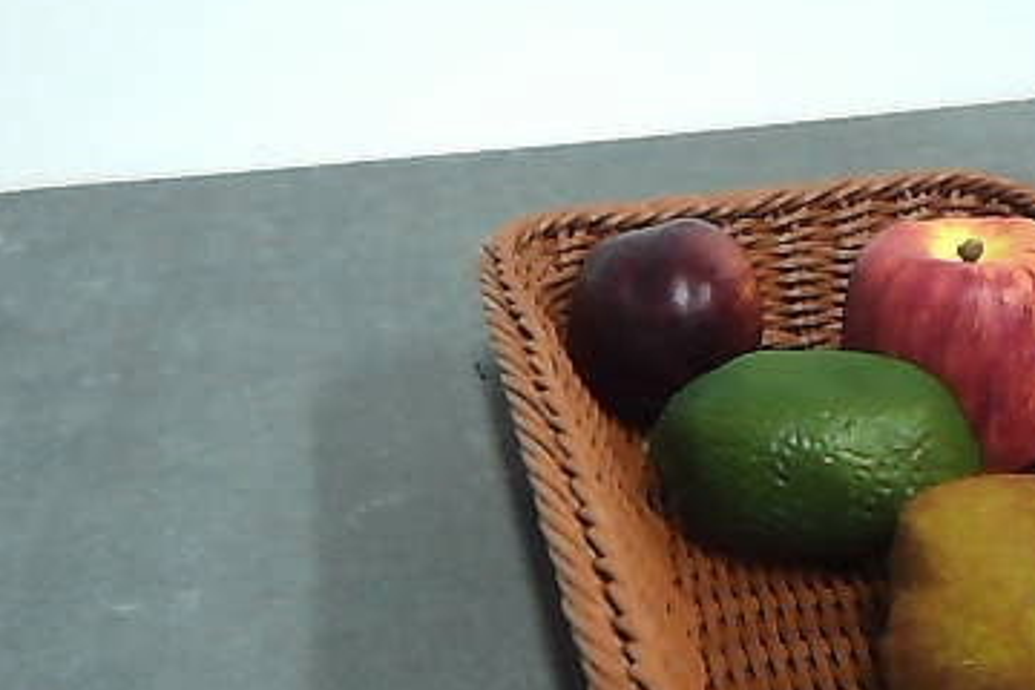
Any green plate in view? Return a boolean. false
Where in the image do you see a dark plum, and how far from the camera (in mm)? [662, 311], 383 millimetres
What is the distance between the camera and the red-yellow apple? 346 millimetres
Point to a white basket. not in frame
